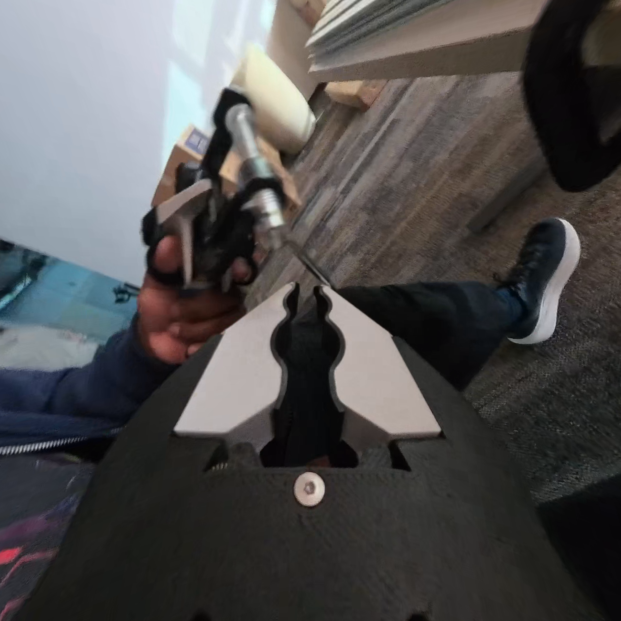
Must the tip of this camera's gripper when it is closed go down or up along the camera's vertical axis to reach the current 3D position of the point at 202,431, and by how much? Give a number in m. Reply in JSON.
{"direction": "down", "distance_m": 0.045}

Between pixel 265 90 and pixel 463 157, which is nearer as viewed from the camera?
pixel 463 157

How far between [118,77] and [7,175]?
1556 mm

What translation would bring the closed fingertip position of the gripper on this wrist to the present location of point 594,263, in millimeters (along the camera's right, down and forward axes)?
(689, -99, 478)

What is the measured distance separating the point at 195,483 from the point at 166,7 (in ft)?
12.133

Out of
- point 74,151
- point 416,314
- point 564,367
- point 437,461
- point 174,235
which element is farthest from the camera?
point 74,151

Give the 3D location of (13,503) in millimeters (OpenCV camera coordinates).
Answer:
(-239, 155, 210)

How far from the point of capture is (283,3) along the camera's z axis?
7.975 feet

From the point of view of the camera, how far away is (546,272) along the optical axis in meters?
0.598

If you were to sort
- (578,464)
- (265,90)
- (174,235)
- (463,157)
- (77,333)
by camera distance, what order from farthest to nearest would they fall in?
(77,333), (265,90), (463,157), (578,464), (174,235)

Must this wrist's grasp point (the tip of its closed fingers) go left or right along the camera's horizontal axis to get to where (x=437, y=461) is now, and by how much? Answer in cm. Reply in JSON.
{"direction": "right", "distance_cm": 3.0}

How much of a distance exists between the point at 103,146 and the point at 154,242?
3.653 m

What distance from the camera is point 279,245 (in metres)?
0.110

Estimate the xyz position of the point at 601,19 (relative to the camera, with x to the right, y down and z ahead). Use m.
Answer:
(0.141, -0.141, 0.126)

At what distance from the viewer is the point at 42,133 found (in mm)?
2556

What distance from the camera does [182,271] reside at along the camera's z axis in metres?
0.200

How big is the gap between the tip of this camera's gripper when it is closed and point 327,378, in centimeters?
22.6

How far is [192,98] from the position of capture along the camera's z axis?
267.7 cm

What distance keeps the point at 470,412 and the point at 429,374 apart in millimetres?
15

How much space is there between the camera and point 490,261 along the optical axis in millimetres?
825

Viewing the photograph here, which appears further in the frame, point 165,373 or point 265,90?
point 265,90

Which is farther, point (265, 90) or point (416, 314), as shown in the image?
point (265, 90)

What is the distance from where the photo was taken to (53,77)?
2.354 metres

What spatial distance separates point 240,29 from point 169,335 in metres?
3.521

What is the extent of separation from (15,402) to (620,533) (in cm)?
60.1

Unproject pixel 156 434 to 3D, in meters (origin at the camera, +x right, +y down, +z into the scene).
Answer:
(-0.037, 0.030, 0.063)

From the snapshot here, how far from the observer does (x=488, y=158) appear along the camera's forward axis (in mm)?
960
